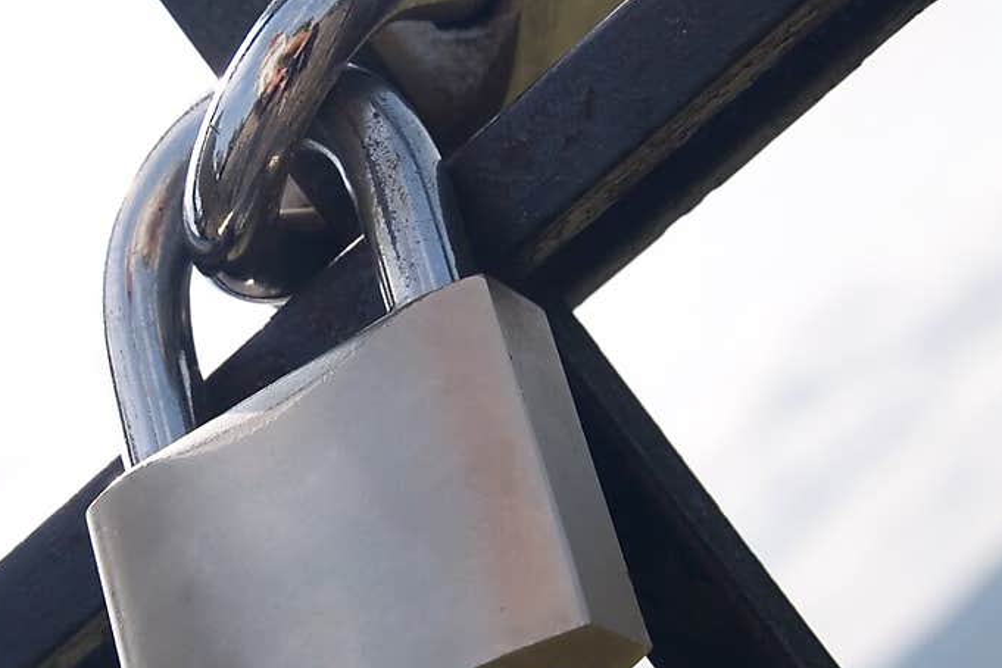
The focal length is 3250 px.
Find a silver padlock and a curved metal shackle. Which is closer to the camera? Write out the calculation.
Silver padlock: at (346, 528), depth: about 26.9 cm
Curved metal shackle: at (165, 249), depth: about 31.0 cm
Comparison: 26.9 < 31.0
Closer: silver padlock
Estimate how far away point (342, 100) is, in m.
0.30
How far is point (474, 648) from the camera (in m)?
0.26
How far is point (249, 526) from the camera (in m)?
0.28
